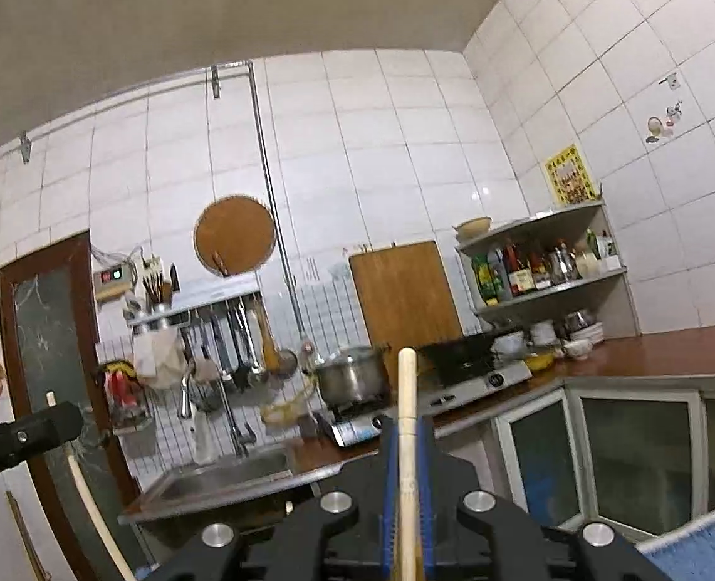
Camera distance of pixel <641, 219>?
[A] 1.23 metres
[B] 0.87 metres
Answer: [A]
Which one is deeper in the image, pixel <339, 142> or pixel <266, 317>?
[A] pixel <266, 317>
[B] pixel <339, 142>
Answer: [B]
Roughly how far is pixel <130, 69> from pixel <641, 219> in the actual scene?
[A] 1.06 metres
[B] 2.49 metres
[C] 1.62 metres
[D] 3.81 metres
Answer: [B]
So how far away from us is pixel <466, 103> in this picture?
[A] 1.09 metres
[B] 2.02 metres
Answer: [B]
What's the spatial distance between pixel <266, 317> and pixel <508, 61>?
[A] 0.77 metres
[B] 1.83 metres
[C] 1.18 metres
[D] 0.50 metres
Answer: [B]
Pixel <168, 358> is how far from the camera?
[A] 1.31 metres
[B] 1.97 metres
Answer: [A]
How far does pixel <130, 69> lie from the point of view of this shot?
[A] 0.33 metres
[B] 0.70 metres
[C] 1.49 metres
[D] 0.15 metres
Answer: [C]
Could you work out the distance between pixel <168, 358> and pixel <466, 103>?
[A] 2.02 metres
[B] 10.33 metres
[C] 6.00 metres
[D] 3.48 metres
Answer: [A]
